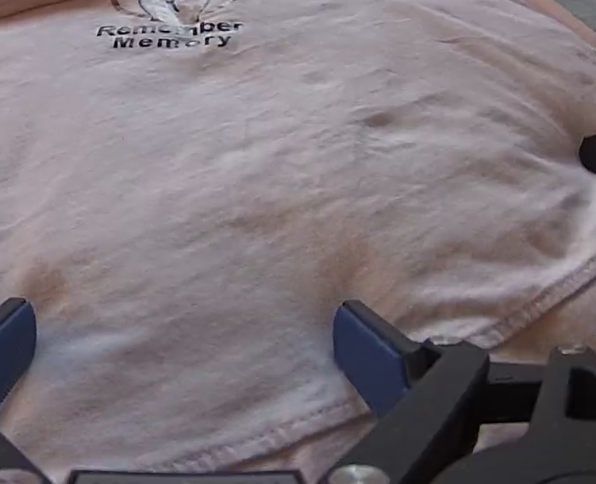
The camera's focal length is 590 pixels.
[INFO] the spot at [542, 52] depth value: 29.3 cm.
[INFO] line length the spot at [542, 52] to the spot at [15, 343]: 29.0 cm.
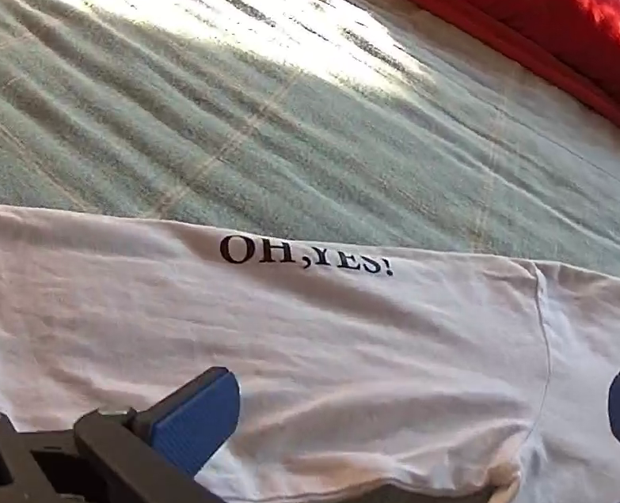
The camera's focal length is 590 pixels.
[INFO] the spot at [198, 456] depth value: 12.2 cm.
[INFO] line length the spot at [184, 427] to the spot at [440, 190]: 30.2 cm.
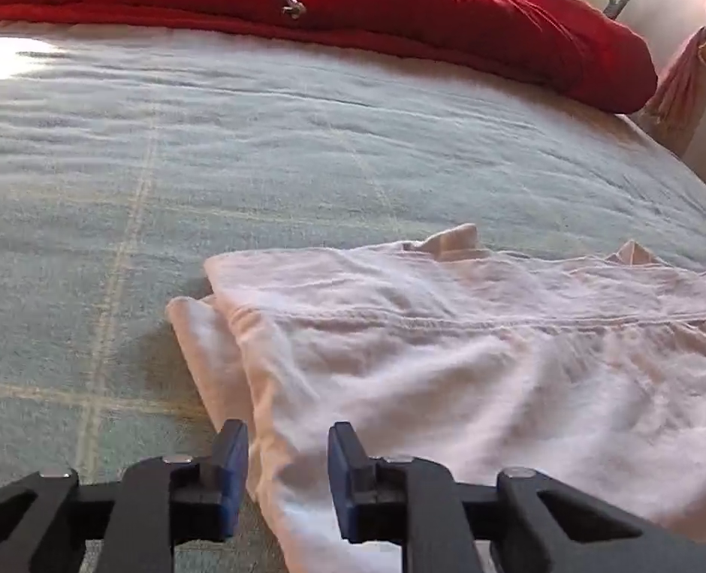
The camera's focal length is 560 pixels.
[INFO] the spot at [6, 447] depth value: 15.9 cm.
[INFO] line length the spot at [495, 239] to the spot at [374, 442]: 22.0 cm.
